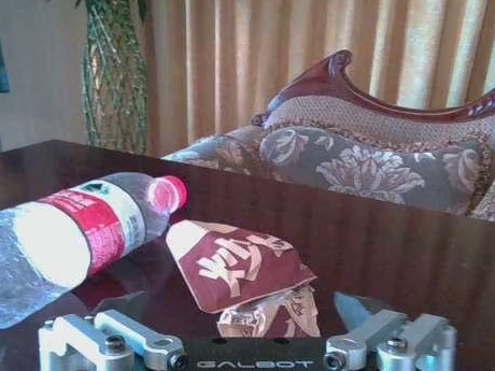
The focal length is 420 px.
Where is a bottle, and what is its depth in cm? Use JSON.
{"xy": [5, 262], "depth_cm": 22.6}
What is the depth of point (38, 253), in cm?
23.8
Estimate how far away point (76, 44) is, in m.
2.648
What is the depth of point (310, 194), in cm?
43.7
